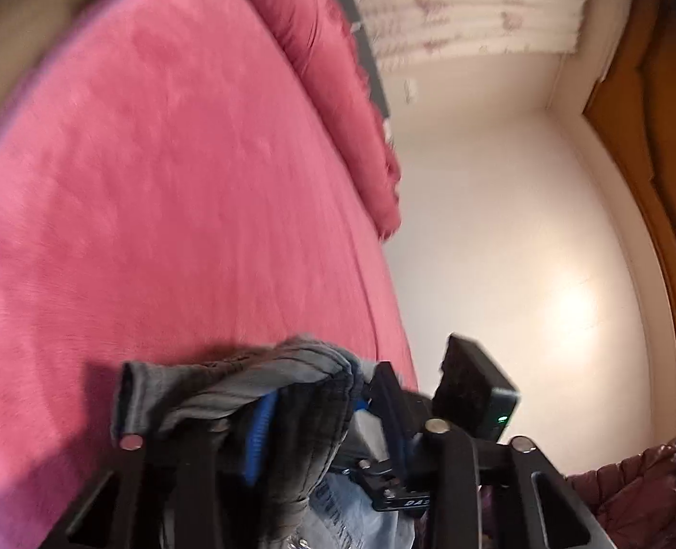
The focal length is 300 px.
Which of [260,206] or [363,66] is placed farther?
[363,66]

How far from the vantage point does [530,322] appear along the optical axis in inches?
81.69

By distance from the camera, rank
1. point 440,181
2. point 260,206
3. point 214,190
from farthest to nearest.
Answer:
point 440,181 > point 260,206 > point 214,190

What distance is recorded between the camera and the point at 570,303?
2000 millimetres

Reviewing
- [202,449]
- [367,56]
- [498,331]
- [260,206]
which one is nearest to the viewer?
[202,449]

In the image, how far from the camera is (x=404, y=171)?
263.6 cm

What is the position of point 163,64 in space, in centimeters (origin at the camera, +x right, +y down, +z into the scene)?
(-12.3, -15.5, 14.6)

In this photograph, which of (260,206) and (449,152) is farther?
(449,152)

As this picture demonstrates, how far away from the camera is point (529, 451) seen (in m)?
0.061

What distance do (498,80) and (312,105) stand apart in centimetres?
233.9

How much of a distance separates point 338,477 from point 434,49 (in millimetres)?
2309

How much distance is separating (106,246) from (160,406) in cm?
6.8

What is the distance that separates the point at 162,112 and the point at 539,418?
286.6cm

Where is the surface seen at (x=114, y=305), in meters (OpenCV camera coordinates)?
(-0.087, 0.011, 0.091)

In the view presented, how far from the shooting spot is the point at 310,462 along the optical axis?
0.092 metres

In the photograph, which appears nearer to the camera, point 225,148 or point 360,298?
point 225,148

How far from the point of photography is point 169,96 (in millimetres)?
151

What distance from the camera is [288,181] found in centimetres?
33.0

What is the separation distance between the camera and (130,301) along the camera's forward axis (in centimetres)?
10.0

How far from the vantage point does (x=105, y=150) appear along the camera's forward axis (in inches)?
3.89

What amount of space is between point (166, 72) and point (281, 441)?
238mm

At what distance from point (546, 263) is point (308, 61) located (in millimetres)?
2468

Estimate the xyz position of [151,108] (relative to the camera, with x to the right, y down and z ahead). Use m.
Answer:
(-0.111, -0.103, 0.132)
